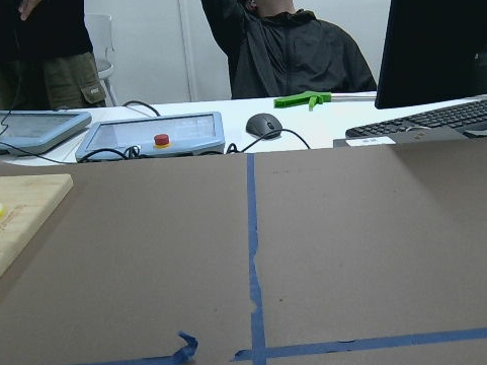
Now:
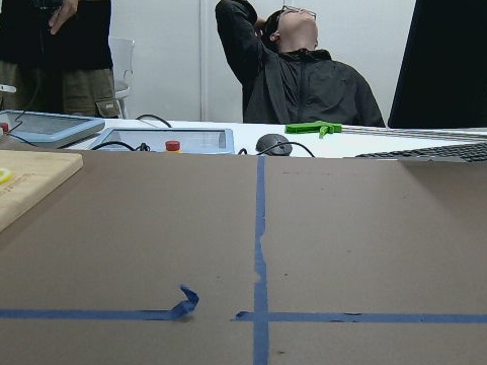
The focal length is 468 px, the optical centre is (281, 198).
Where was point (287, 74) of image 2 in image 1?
[271, 41]
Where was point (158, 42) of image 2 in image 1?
[136, 13]
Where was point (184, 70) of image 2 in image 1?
[167, 40]
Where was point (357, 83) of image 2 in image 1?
[344, 44]
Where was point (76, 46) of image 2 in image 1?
[52, 32]
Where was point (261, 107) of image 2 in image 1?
[249, 79]
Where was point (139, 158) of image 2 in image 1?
[129, 169]
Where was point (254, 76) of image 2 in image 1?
[238, 45]
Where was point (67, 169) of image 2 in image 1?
[58, 194]
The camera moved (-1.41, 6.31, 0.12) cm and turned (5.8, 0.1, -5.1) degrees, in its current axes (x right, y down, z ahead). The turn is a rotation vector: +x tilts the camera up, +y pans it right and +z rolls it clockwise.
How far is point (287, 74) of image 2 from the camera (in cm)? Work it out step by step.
In image 1: (271, 41)
Lens distortion: small
Without the rotation = (271, 41) rotated by (-5.8, -0.1, 5.1) degrees = (282, 92)
Parallax in y = 92 − 74 = 18 px
Pixels from centre = 92 − 198 = -106 px
Depth = (focal length × move down − pixels from centre × move ahead) ÷ parallax = (468 × 6.31 − (-106) × 0.12) ÷ 18 = (2953.08 − (-12.72)) ÷ 18 = 2965.8 ÷ 18 = 164.8 cm
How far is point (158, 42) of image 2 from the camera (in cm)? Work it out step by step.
In image 1: (136, 13)
Lens distortion: small
Without the rotation = (136, 13) rotated by (-5.8, -0.1, 5.1) degrees = (155, 54)
Parallax in y = 54 − 42 = 12 px
Pixels from centre = 54 − 198 = -144 px
Depth = (focal length × move down − pixels from centre × move ahead) ÷ parallax = (468 × 6.31 − (-144) × 0.12) ÷ 12 = (2953.08 − (-17.28)) ÷ 12 = 2970.36 ÷ 12 = 247.5 cm
